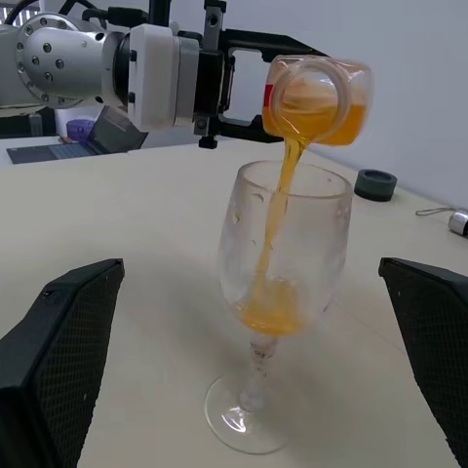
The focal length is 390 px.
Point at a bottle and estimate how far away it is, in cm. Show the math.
Position in the image: (317, 97)
Edges: (265, 93), (368, 108)
Size in the image = √((368 - 265)² + (108 - 93)²) = 104 px
Actual size ≈ 5.4 cm
Distance = focal length × actual size / size in the image = 390 × 5.4 / 104 = 20.2 cm
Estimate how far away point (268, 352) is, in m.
0.236
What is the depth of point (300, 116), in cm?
19.6
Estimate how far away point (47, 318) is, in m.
0.068
